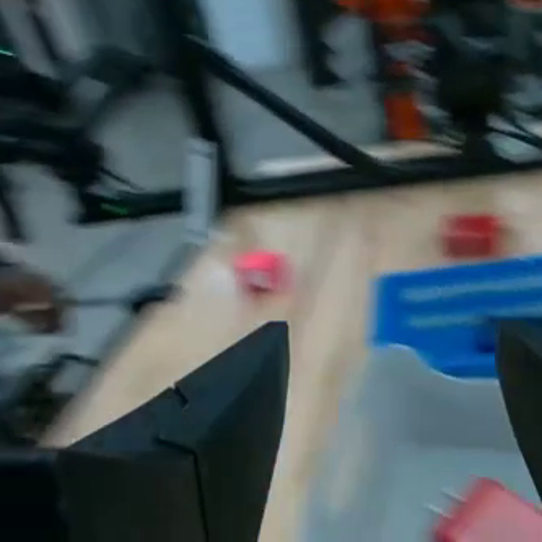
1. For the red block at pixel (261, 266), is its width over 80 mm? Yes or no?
No
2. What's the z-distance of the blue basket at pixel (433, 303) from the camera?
41.2 cm
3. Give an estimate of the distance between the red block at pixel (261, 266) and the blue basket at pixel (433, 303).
19.3 cm
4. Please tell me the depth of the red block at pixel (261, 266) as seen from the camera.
52.7 cm
